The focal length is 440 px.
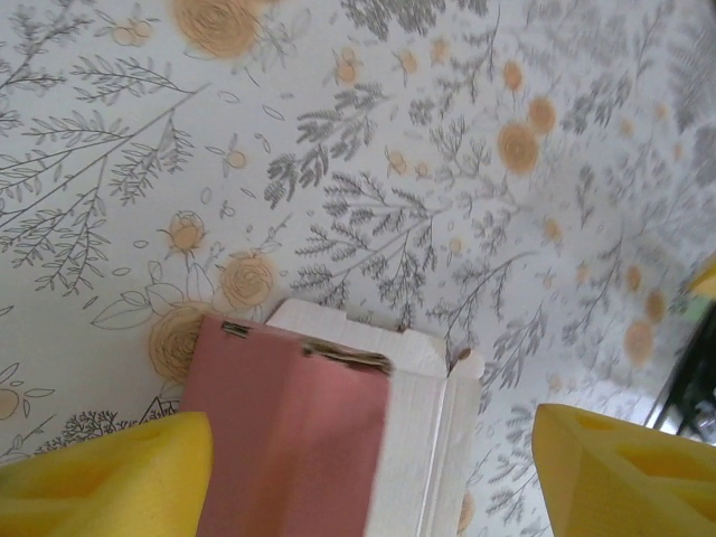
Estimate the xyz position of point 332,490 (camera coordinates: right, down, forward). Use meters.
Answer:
(-0.007, 0.052, 0.101)

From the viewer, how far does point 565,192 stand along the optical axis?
0.34m

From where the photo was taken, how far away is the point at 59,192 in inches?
7.72

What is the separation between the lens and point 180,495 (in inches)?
3.17

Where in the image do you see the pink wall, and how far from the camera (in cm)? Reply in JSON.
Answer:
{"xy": [285, 435], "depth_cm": 9.9}

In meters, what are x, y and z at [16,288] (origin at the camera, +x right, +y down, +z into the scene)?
(-0.150, 0.008, 0.187)

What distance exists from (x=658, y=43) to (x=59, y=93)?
49.4 centimetres

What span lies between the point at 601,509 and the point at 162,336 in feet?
0.65

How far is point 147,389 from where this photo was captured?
8.14 inches

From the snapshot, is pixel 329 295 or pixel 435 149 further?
pixel 435 149

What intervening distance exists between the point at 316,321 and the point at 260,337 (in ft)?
0.39

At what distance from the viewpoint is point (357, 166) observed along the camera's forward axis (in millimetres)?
263

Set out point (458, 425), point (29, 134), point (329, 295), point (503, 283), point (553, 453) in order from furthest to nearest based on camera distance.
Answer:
point (503, 283) > point (458, 425) > point (329, 295) > point (29, 134) > point (553, 453)

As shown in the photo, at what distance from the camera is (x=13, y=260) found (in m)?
0.19

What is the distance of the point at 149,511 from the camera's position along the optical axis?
7.0cm

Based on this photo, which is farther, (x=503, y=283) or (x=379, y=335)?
(x=503, y=283)

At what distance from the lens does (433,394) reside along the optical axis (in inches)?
10.71

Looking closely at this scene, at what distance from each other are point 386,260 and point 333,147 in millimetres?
74
